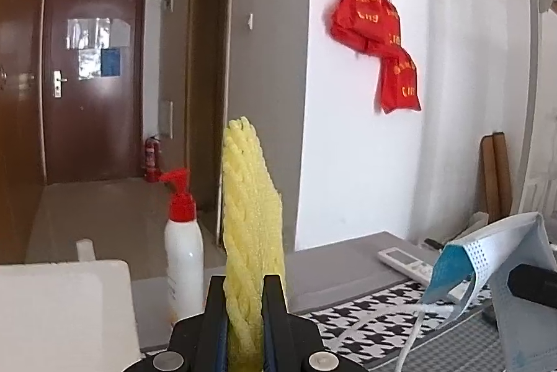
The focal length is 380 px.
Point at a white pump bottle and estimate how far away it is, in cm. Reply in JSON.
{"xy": [182, 247], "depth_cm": 37.9}
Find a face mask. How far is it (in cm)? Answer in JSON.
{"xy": [514, 303], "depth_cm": 16.9}
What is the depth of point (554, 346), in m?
0.141
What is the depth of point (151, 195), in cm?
334.1
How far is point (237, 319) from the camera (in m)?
0.103
